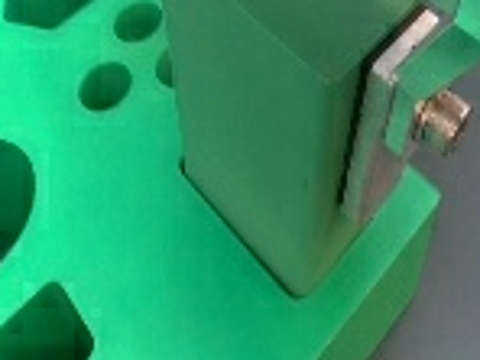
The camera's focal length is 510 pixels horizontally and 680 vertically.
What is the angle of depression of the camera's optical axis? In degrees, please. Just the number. 50
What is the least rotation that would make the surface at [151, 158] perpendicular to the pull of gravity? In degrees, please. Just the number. 1
